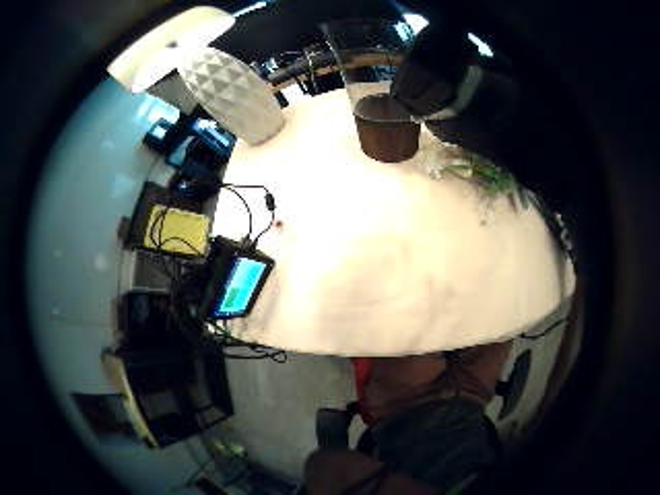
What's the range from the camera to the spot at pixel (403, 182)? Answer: 7.9 in
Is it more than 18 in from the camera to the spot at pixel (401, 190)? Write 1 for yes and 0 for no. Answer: 0
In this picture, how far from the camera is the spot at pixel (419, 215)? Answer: 7.2 in
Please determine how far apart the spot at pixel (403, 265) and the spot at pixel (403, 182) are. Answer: 5.2 in
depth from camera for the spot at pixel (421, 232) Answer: 7.0 in
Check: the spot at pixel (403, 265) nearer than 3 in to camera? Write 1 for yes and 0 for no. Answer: 0
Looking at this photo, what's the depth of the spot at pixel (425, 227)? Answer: 6.9 in
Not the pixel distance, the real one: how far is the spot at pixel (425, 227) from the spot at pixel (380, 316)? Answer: 5.6 in
